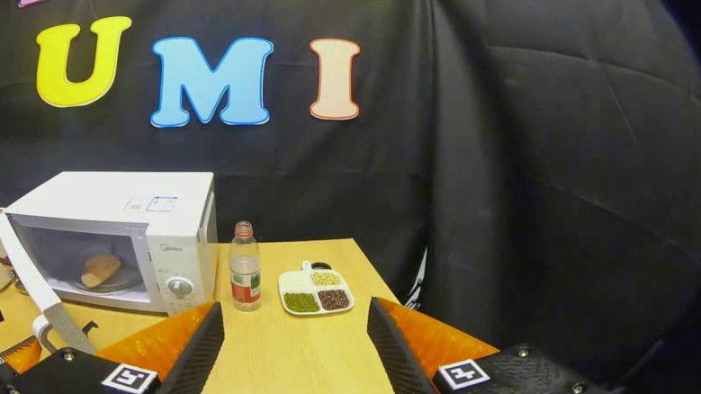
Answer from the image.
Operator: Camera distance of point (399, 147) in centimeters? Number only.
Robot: 100.5
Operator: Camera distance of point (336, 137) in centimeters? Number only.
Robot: 90.4
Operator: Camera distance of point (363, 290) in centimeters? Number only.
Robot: 67.4
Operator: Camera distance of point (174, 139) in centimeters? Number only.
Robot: 68.8
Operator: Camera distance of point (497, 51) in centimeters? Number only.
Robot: 63.3
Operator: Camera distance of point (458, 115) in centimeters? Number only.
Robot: 81.9
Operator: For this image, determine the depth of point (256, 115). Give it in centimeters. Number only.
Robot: 77.8
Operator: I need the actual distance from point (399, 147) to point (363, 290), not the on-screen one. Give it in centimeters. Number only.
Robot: 57.9
